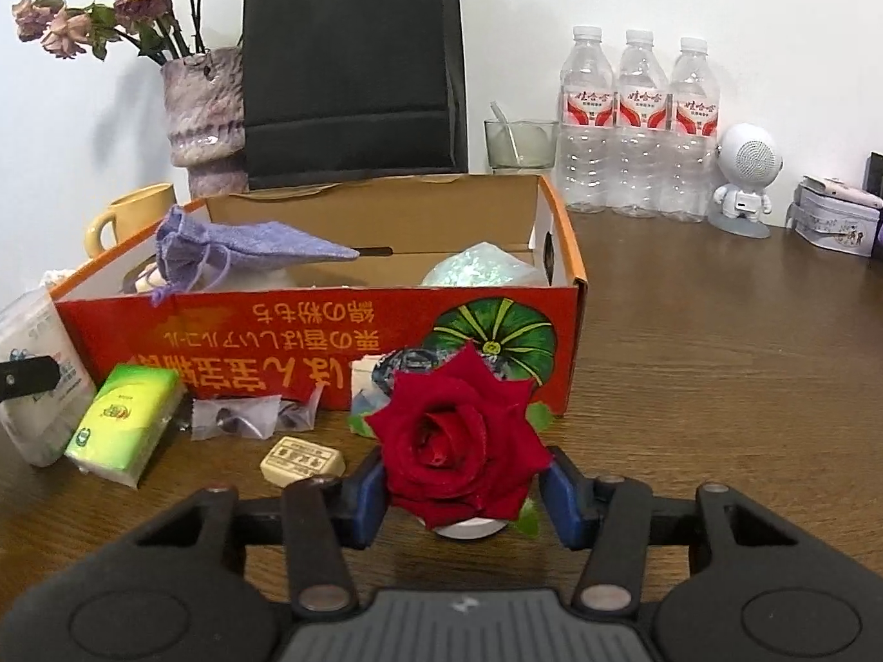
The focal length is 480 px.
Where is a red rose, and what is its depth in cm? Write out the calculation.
Position in the image: (460, 450)
Edge pixels: (438, 367), (485, 517)
Span in pixels = sqrt((485 - 438)^2 + (517 - 367)^2) = 157 px
Real span: about 4.5 cm
Distance from the camera = focal length * real span / span in pixels = 480 * 4.5 / 157 = 13.8 cm
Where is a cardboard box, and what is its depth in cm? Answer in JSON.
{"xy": [281, 340], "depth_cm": 21.4}
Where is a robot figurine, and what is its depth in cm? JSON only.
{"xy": [750, 160], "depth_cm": 44.8}
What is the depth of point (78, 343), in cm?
22.1
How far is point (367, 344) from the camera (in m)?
0.212
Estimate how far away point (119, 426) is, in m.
0.187
